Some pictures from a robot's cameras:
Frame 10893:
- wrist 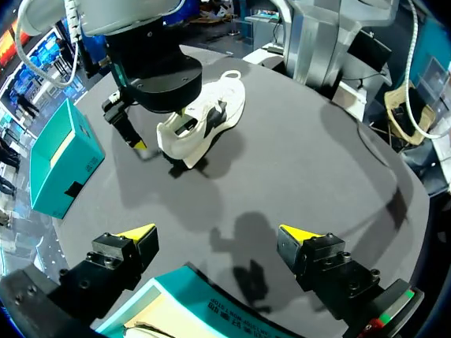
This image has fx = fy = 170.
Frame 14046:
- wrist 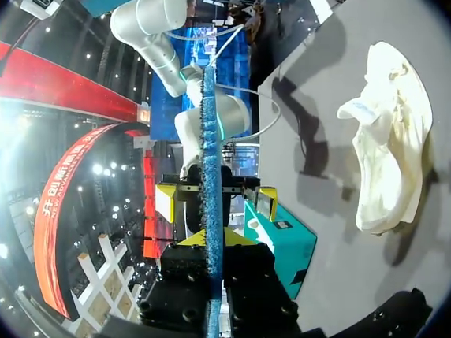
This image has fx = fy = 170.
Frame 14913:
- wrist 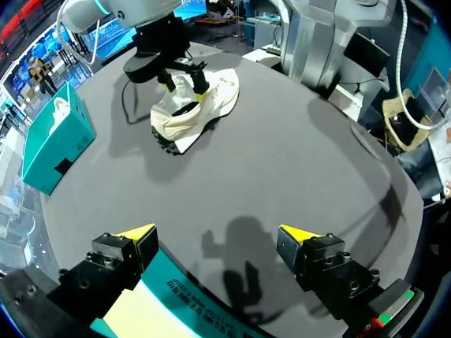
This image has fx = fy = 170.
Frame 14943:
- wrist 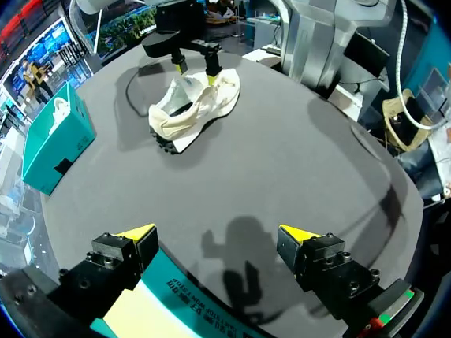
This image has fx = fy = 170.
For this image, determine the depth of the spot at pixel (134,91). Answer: 19.5 inches.
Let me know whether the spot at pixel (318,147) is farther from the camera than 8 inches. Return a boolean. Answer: True
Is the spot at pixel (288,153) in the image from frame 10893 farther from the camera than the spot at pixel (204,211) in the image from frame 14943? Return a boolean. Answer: True
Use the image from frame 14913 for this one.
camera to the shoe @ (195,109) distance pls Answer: 13.1 inches.
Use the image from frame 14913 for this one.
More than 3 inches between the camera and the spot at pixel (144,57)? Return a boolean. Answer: True
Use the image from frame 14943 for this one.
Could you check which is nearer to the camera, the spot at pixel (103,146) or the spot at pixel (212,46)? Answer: The spot at pixel (212,46).
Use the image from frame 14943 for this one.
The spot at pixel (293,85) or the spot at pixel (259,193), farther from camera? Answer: The spot at pixel (293,85).
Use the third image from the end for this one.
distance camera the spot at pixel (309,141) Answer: 18.0 inches.
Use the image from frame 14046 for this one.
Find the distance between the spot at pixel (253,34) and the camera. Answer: 107.8 inches.
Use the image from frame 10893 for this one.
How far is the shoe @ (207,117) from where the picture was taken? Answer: 13.4 inches.
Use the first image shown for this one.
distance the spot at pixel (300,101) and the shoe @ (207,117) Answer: 11.8 inches.
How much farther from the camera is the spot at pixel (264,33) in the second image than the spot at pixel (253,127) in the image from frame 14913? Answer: 77.4 inches.
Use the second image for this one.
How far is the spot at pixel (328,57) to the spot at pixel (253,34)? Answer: 142.2 inches.
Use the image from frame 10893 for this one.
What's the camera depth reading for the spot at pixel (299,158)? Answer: 14.5 inches.
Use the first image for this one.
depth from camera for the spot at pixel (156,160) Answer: 15.8 inches.
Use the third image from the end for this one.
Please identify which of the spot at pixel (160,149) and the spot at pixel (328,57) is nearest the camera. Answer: The spot at pixel (328,57).
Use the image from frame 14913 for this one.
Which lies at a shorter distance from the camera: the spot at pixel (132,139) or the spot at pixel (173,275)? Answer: The spot at pixel (173,275).
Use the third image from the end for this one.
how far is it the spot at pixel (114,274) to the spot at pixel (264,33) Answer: 320.9 inches.
